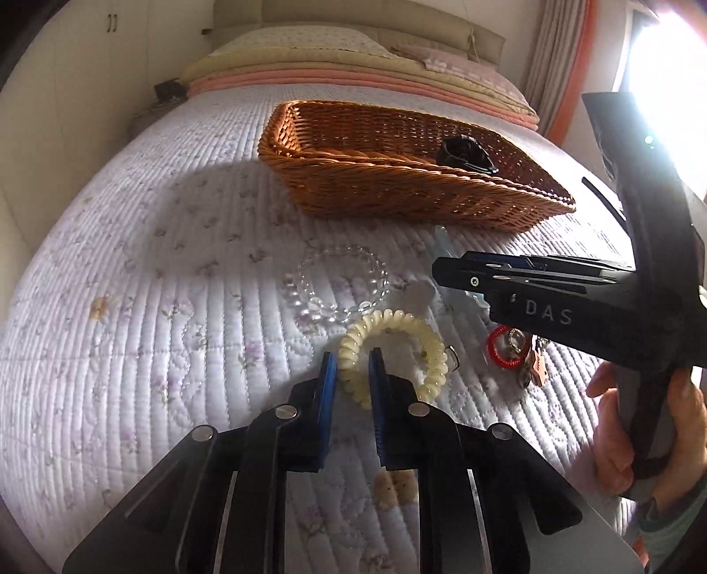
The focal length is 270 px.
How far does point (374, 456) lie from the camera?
0.104 meters

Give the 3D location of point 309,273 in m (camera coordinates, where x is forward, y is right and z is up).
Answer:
(0.168, -0.028, 0.012)

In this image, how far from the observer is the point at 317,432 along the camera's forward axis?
0.072m

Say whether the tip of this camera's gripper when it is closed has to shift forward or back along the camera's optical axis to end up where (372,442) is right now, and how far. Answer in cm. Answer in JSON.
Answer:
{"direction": "back", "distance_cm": 2.2}

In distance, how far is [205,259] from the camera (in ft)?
0.537

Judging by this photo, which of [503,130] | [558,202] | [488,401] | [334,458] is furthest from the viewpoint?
[503,130]

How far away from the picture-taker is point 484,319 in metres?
0.162

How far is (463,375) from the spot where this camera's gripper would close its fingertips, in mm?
62

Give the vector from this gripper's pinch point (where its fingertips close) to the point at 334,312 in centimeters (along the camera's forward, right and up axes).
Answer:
(2.1, -1.0, 2.3)

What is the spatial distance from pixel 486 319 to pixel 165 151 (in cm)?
44.8

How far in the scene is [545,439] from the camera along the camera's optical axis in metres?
0.112

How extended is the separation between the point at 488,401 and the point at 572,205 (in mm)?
200

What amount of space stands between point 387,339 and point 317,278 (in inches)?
2.24

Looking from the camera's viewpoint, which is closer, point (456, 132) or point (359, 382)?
point (359, 382)

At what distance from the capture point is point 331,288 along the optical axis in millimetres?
162

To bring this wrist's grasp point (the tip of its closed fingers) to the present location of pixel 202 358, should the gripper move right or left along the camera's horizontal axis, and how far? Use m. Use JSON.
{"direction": "left", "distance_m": 0.078}

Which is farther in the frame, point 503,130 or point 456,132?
point 503,130

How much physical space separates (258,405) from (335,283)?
0.085 meters

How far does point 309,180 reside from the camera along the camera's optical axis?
0.158m

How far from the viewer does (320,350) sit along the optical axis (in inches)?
5.33

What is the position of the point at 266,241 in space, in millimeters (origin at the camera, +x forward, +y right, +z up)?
(183, -61, 36)

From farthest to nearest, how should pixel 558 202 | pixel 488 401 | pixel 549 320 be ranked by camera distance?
pixel 558 202
pixel 488 401
pixel 549 320

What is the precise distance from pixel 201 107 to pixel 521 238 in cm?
74.2

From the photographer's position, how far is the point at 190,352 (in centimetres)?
12.2

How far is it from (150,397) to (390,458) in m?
0.119

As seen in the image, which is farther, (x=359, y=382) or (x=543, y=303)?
(x=359, y=382)

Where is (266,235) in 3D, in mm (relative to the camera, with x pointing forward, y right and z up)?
(186, -63, 41)
